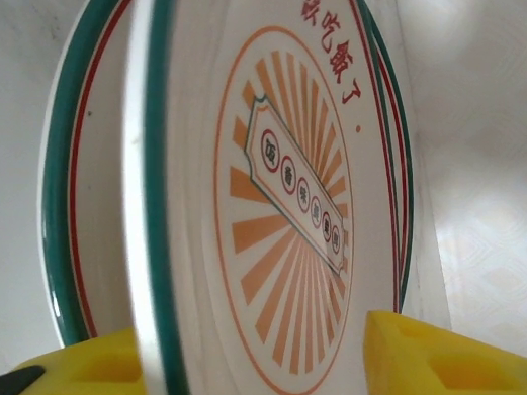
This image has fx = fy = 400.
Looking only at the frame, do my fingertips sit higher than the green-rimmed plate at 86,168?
No.
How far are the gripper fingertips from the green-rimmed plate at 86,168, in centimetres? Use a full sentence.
The green-rimmed plate at 86,168 sits 6 centimetres from the gripper's fingertips.
